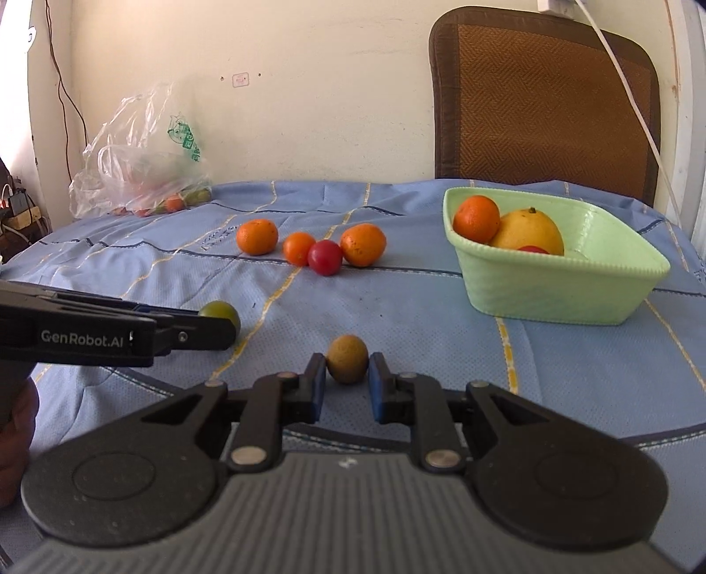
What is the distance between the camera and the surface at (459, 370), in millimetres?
164
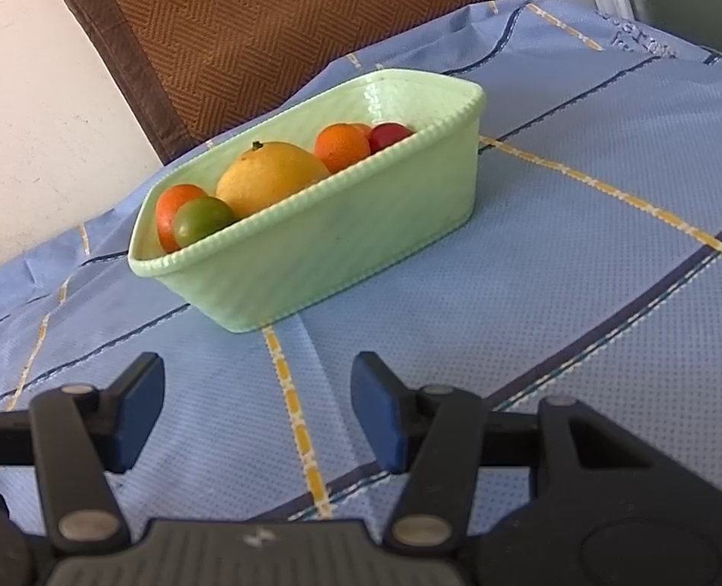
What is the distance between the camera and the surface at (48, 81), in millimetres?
431
